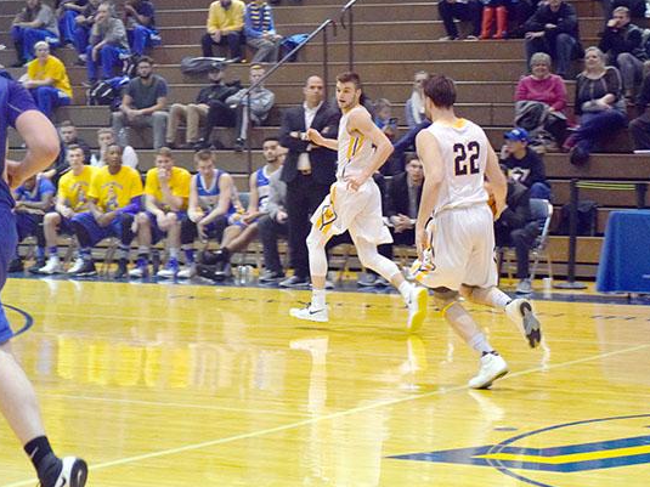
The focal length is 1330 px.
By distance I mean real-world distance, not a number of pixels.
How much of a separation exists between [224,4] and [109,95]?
2.16 m

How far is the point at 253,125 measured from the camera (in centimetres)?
1817

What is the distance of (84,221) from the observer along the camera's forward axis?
610 inches

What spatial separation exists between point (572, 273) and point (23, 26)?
438 inches

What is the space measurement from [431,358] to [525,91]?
7411mm

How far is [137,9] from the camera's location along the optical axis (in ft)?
69.1

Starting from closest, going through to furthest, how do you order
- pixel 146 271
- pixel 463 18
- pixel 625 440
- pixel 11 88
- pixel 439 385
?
pixel 11 88, pixel 625 440, pixel 439 385, pixel 146 271, pixel 463 18

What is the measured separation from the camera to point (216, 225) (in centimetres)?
1494

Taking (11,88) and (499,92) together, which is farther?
(499,92)

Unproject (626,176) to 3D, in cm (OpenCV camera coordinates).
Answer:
(347, -77, 1523)

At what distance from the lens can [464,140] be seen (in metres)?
8.01

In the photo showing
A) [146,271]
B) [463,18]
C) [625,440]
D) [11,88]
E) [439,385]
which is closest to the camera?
[11,88]

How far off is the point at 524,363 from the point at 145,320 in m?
3.74

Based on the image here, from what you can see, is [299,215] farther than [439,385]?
Yes

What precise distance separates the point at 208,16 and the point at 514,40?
5401mm

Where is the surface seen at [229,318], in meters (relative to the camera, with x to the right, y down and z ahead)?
(-0.82, 0.65, 11.44)

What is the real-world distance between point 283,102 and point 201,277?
4.24 meters

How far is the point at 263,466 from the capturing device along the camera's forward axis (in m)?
5.67

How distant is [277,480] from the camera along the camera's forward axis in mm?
5415

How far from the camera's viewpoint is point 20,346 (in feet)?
31.6

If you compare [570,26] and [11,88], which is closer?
[11,88]

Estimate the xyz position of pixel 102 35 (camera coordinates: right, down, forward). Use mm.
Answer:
(-3416, -3193, 20530)

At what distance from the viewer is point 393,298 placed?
42.9ft
